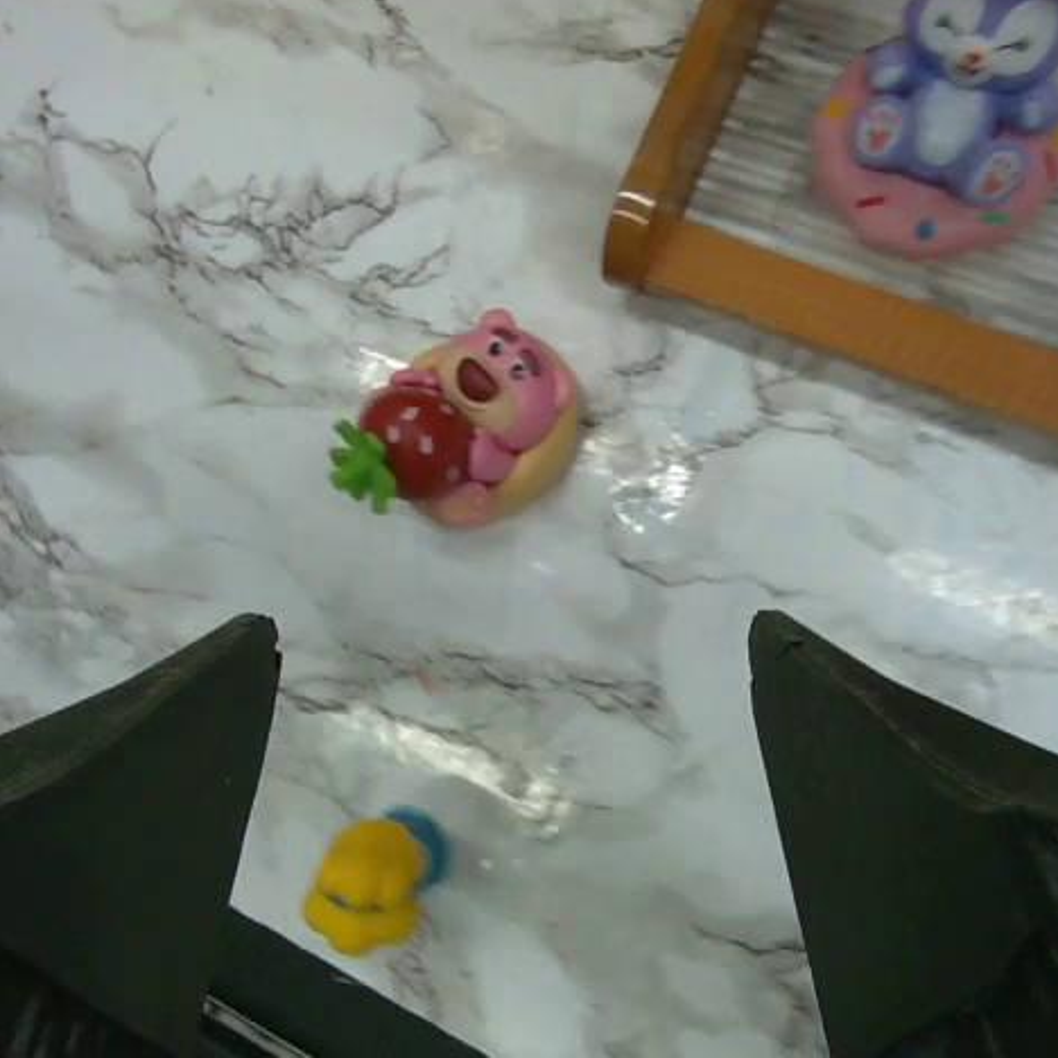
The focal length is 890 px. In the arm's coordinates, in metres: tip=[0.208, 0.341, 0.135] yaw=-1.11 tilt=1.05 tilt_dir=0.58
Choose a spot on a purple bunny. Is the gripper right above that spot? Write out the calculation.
Purple bunny: pixel (970, 68)
Where the gripper would land: (607, 650)
Offset right in the picture ≈ 0.097 m
Offset up in the picture ≈ 0.130 m
Picture right, in the arm's axes = (cos(yaw), sin(yaw)) = (cos(-1.11), sin(-1.11)) = (0.445, -0.896)
Picture up, in the arm's axes = (-sin(yaw), cos(yaw)) = (0.896, 0.445)
Move = offset right × picture right + offset up × picture up = 0.097 × (0.445, -0.896) + 0.130 × (0.896, 0.445) = (0.160, -0.029) m
New position = tip + move = (0.208, 0.341) + (0.160, -0.029) = (0.368, 0.312) m
Length of the move = √(0.160² + (-0.029)²) = 0.163 m
Lined up (within 0.02 m)? 0.163 ≥ 0.02, so no
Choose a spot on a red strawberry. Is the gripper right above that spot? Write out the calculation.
Red strawberry: pixel (408, 448)
Where the gripper would land: (607, 650)
Offset right in the picture ≈ -0.042 m
Offset up in the picture ≈ 0.051 m
Picture right, in the arm's axes = (cos(yaw), sin(yaw)) = (cos(-1.11), sin(-1.11)) = (0.445, -0.896)
Picture up, in the arm's axes = (-sin(yaw), cos(yaw)) = (0.896, 0.445)
Move = offset right × picture right + offset up × picture up = -0.042 × (0.445, -0.896) + 0.051 × (0.896, 0.445) = (0.027, 0.060) m
New position = tip + move = (0.208, 0.341) + (0.027, 0.060) = (0.235, 0.401) m
Length of the move = √(0.027² + 0.060²) = 0.066 m
Lined up (within 0.02 m)? 0.066 ≥ 0.02, so no
